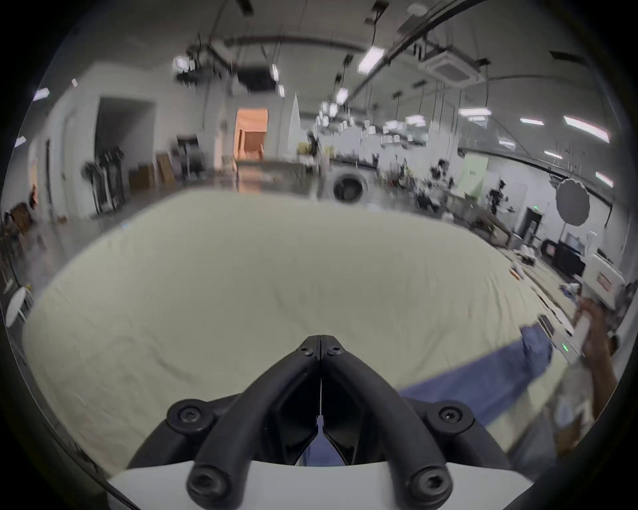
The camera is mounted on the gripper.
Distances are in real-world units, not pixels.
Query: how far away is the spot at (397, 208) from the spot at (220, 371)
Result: 14.9 ft.
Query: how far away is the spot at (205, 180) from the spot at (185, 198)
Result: 14.1 ft.
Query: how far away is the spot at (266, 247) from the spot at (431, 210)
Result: 17.6 ft.
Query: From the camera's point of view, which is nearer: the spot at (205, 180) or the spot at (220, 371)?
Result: The spot at (220, 371).
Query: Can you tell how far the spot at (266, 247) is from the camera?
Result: 1.5 ft.
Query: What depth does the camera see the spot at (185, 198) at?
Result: 2.3 ft.
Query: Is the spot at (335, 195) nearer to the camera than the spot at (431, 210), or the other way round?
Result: The spot at (335, 195).
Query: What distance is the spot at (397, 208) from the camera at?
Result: 13.4 ft.
